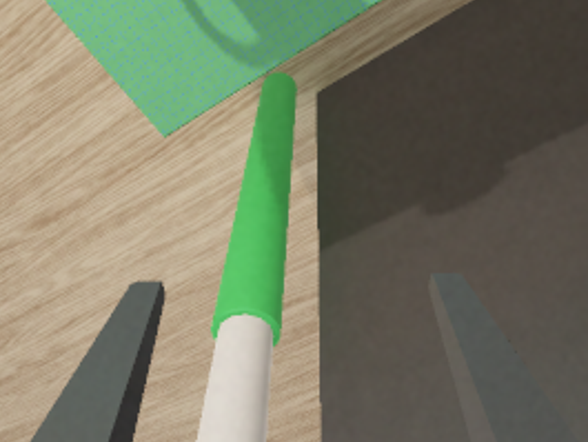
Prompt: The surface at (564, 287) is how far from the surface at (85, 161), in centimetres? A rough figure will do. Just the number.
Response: 132

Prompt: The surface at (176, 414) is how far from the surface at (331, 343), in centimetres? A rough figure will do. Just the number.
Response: 177

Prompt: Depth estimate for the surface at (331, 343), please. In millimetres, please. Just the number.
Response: 641

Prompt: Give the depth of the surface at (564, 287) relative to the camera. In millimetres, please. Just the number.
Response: 507

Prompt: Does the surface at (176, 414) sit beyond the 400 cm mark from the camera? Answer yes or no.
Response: no

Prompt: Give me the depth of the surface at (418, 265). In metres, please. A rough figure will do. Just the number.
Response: 0.65

